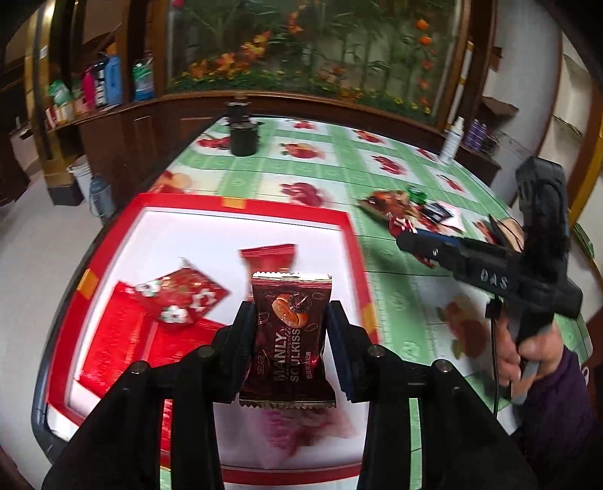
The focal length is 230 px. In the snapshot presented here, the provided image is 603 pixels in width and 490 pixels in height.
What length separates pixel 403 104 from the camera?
3.722 ft

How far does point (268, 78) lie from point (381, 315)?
53.10 inches

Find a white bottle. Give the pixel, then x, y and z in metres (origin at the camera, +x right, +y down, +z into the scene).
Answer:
(452, 139), at (0.517, -0.341, 0.548)

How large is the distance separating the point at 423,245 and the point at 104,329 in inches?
10.78

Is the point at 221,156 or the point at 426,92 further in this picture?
the point at 426,92

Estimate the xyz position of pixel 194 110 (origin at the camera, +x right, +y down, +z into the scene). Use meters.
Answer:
(-0.550, -0.782, 1.087)

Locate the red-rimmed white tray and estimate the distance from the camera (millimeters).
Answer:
(350, 241), 245 millimeters

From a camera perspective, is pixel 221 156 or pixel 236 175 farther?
pixel 221 156

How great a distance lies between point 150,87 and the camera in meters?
0.943

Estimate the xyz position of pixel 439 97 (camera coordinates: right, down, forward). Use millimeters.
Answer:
(985, -986, 1058)

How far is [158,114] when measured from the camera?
1.062 m

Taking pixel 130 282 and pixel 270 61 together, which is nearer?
pixel 130 282

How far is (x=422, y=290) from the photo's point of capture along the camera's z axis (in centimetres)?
23.4

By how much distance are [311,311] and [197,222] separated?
19.6 cm

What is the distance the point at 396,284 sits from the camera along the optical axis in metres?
0.237

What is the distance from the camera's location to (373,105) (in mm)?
1151

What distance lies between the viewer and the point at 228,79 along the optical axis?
1023mm

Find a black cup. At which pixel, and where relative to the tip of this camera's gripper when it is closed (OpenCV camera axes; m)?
[244, 137], offset (-0.083, -0.233, 0.254)

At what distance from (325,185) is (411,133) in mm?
1253

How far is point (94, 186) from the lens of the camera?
3.365 feet
